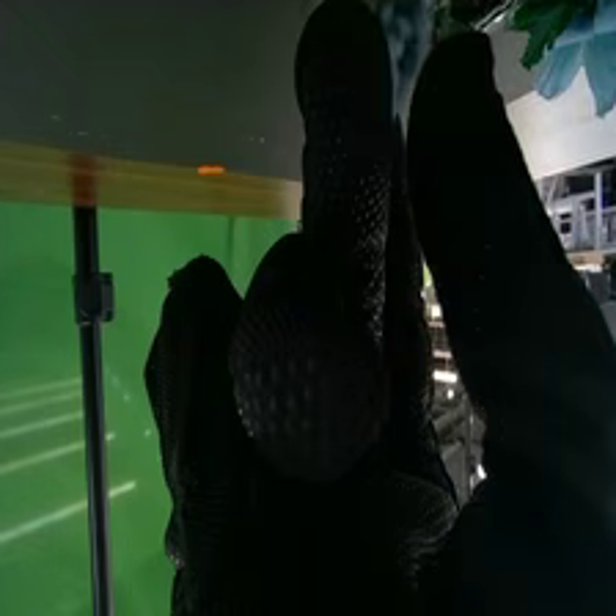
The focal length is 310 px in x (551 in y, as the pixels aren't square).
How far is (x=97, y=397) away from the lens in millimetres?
323

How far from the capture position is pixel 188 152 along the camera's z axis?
237 millimetres

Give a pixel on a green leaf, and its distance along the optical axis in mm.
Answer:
(545, 26), 126 mm

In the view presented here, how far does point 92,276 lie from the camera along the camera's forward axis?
32.0 cm
